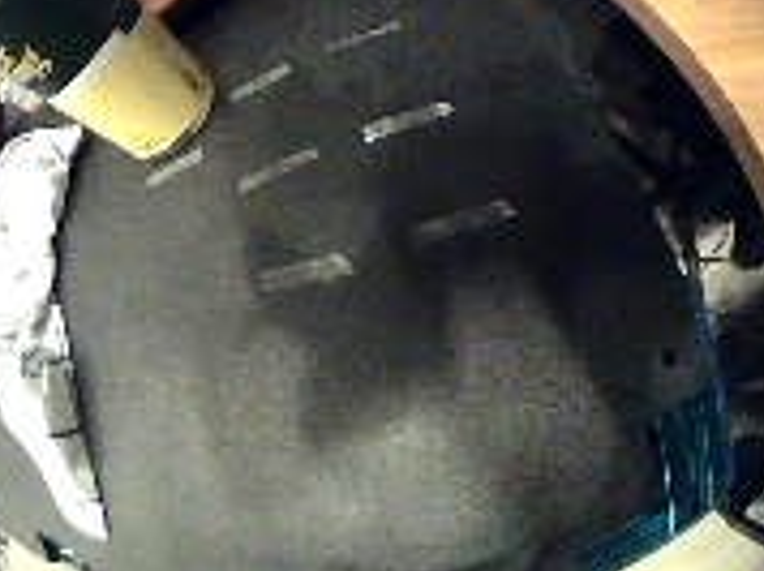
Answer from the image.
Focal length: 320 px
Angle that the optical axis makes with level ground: 78 deg
